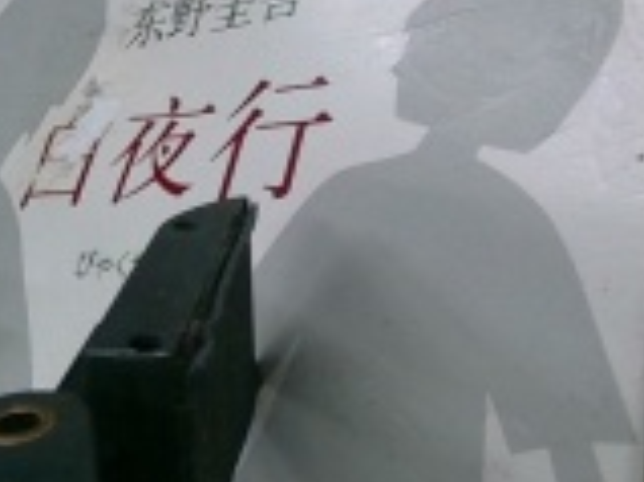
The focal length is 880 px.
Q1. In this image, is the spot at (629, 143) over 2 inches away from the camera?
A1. yes

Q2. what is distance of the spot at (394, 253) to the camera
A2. 10.1 centimetres.

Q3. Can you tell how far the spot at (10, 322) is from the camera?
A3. About 14.9 centimetres.

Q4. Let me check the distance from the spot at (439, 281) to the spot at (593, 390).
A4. It comes to 2.1 centimetres.

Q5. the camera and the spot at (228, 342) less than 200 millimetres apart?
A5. yes

